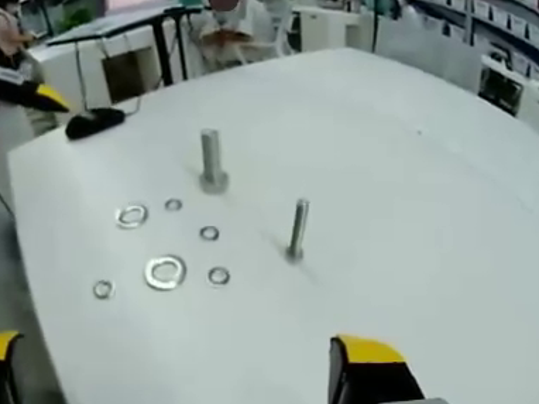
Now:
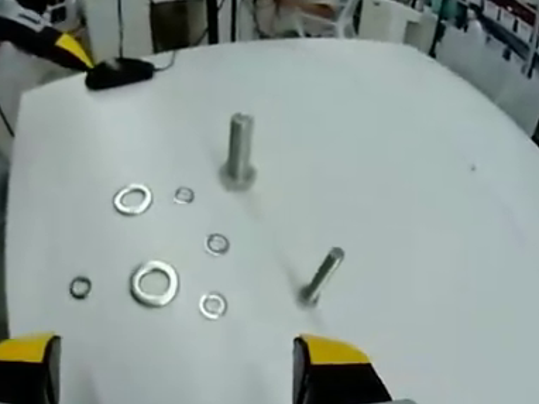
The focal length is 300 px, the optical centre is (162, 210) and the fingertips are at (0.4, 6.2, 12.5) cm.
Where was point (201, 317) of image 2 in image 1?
[209, 288]
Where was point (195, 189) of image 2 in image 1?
[181, 199]
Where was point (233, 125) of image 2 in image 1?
[204, 138]
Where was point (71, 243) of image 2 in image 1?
[85, 259]
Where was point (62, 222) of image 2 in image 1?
[74, 244]
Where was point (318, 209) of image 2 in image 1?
[285, 192]
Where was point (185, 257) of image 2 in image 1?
[185, 249]
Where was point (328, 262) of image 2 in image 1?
[298, 213]
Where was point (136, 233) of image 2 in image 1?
[139, 240]
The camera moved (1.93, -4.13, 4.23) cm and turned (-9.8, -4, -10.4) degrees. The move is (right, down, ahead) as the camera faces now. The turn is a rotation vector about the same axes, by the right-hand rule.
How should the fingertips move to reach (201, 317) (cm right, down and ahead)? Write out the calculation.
Match in image 1: (209, 288)
Lens distortion: small
Corrected for the turn = (209, 288) rotated by (9.8, 4, 10.4) degrees = (219, 245)
Parallax in y = 245 − 317 = -72 px
Pixels from centre = 245 − 210 = 35 px
Depth = (focal length × move down − pixels from centre × move ahead) / parallax = (300 × (-4.13) − 35 × 4.23) / (-72) = (-1239 − 148.05) / (-72) = -1387.05 / (-72) = 19.3 cm
Right of the camera ≈ 2.6 cm
Down from the camera ≈ 7.3 cm
From the fingertips = (right, down, depth) − fingertips = (2.6, 7.3, 19.3) − (0.4, 6.2, 12.5) = (2.2, 1.1, 6.8) cm
Would the fingertips close on that exact spot? no
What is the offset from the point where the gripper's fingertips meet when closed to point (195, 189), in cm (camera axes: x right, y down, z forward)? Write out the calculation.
Match in image 1: (181, 199)
Lens distortion: small
Corrected for the turn = (181, 199) rotated by (9.8, 4, 10.4) degrees = (209, 152)
Parallax in y = 152 − 189 = -37 px
Pixels from centre = 152 − 210 = -58 px
Depth = (focal length × move down − pixels from centre × move ahead) / parallax = (300 × (-4.13) − (-58) × 4.23) / (-37) = (-1239 − (-245.34)) / (-37) = -993.66 / (-37) = 26.9 cm
Right of the camera = (x − centre x) × depth / focal length = (195 − 162) × 26.9 / 300 = 3.0 cm
Down from the camera = (y − centre y) × depth / focal length = (189 − 210) × 26.9 / 300 = -1.9 cm
From the fingertips = (right, down, depth) − fingertips = (3.0, -1.9, 26.9) − (0.4, 6.2, 12.5) = (2.6, -8.1, 14.4) cm
Would the fingertips close on that exact spot? no
